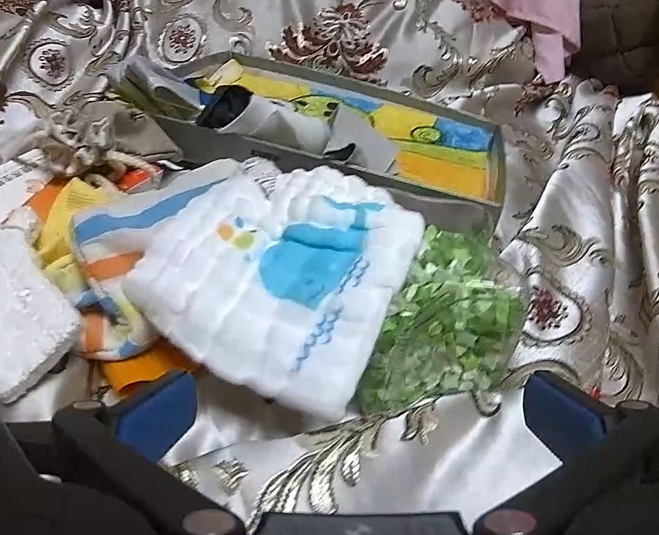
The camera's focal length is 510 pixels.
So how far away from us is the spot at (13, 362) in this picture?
approx. 17.8 centimeters
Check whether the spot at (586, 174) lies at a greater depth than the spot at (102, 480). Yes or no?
yes
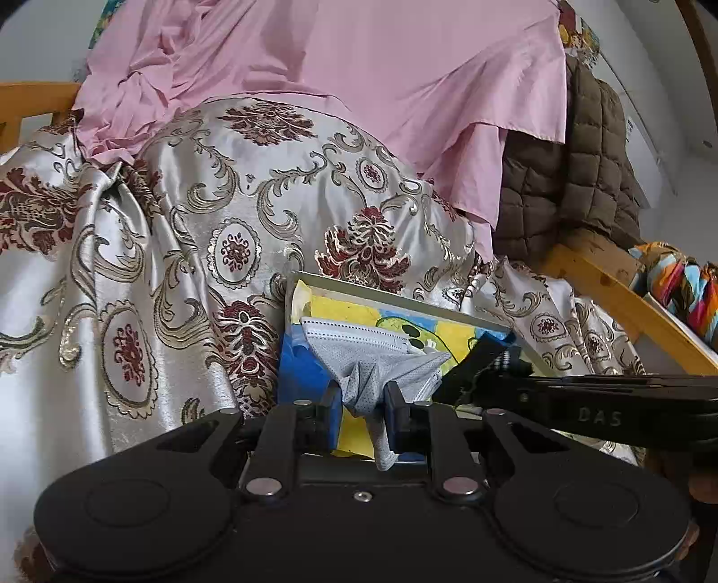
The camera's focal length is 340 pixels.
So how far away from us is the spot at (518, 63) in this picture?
approx. 64.2 centimeters
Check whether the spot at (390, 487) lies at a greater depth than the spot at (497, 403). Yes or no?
no
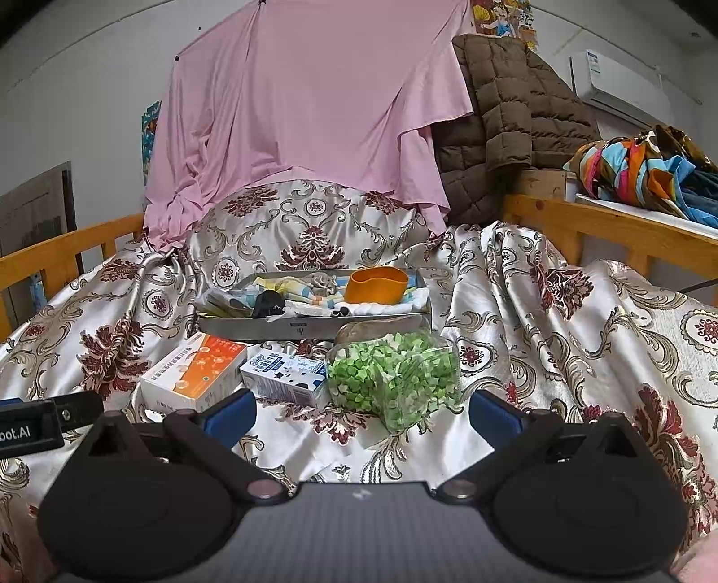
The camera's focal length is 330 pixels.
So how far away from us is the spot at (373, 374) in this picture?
approx. 32.6 centimeters
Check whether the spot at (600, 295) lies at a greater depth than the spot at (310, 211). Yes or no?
no
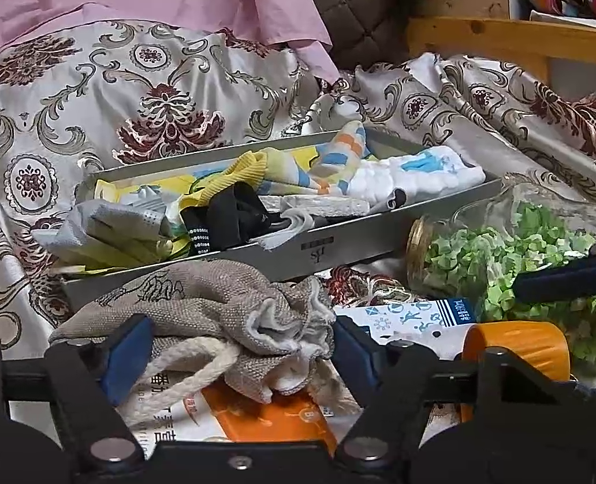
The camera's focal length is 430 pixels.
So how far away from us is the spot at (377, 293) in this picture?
approx. 27.4 centimeters
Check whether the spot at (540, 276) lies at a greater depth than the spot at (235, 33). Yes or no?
no
